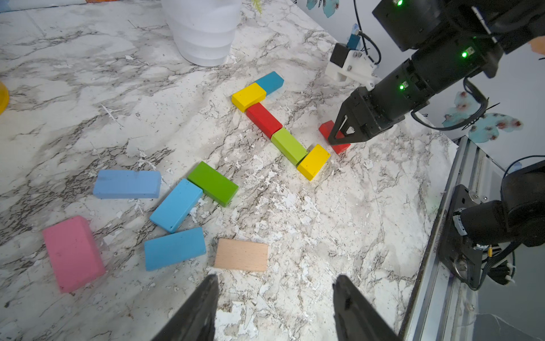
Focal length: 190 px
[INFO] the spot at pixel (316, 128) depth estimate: 374 millimetres
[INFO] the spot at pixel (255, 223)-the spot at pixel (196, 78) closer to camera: the spot at pixel (255, 223)
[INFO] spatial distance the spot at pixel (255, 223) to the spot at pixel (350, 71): 249 millimetres
